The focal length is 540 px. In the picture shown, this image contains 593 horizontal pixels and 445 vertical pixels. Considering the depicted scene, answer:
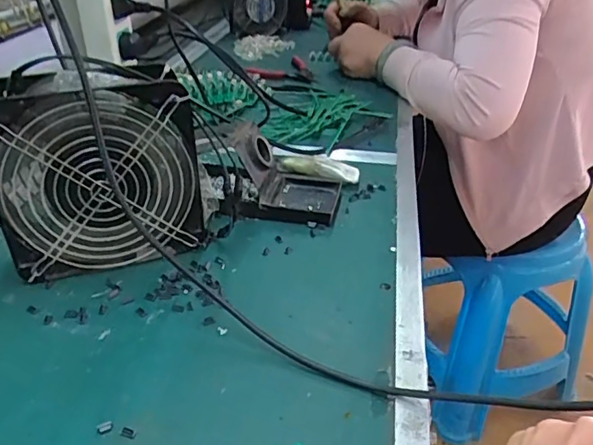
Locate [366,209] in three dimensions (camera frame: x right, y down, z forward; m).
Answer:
(0.071, -0.013, 0.545)

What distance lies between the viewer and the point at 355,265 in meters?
0.466

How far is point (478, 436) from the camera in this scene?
1.149m

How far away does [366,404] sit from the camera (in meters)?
0.335

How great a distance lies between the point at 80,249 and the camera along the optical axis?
1.424ft

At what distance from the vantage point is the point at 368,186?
58.1cm

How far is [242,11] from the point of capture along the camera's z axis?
3.711ft

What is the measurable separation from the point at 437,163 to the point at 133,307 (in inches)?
23.96

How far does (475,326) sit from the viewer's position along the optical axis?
3.643 ft

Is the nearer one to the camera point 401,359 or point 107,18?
point 401,359

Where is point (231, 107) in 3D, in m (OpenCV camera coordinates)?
(-0.089, -0.157, 0.747)

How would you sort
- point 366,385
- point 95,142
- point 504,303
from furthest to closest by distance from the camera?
1. point 504,303
2. point 95,142
3. point 366,385

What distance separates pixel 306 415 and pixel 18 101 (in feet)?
0.927

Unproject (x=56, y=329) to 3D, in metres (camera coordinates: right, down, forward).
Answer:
(-0.175, 0.078, 0.394)

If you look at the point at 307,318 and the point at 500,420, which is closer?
the point at 307,318

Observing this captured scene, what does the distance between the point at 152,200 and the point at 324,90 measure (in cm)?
47.2

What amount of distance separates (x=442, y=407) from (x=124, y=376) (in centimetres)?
96.1

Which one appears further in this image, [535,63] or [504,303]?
[504,303]

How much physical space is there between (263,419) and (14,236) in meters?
0.239

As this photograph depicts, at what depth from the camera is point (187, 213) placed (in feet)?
1.503

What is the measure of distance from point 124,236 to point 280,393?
0.190 metres

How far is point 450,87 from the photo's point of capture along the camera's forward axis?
733 millimetres

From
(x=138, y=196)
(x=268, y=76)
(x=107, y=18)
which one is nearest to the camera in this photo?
(x=138, y=196)
